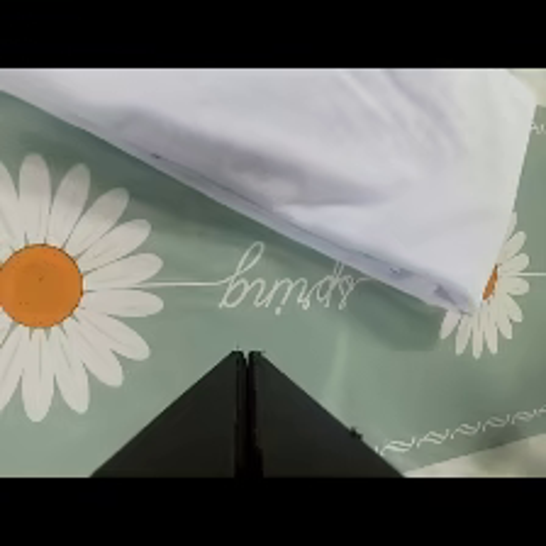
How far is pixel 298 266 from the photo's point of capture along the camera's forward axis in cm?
35.0

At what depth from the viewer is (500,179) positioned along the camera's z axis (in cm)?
41.3

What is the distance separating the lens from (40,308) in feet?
0.89

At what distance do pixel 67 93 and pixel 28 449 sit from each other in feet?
0.55

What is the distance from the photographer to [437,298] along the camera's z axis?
41.0 centimetres

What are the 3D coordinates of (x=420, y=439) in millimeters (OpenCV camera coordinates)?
(117, 111, 412)

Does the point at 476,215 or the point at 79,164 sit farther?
the point at 476,215

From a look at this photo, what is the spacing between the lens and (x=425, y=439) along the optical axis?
0.41 m

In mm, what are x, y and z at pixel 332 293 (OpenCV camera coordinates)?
(49, 7, 365)

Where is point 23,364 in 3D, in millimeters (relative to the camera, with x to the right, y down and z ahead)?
(-106, 38, 270)

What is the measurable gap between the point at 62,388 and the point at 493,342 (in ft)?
1.07

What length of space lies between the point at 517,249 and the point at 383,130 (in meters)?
0.17

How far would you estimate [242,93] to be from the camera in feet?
1.06

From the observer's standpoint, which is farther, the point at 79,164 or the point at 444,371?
the point at 444,371

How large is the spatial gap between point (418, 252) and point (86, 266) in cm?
20.7

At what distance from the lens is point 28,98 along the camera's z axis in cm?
26.6

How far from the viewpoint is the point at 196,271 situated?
0.32m

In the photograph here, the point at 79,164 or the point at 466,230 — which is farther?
the point at 466,230

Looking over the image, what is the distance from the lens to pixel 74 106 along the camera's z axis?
27.7 cm

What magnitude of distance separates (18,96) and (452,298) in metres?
0.30

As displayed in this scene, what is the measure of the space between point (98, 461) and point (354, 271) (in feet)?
0.62
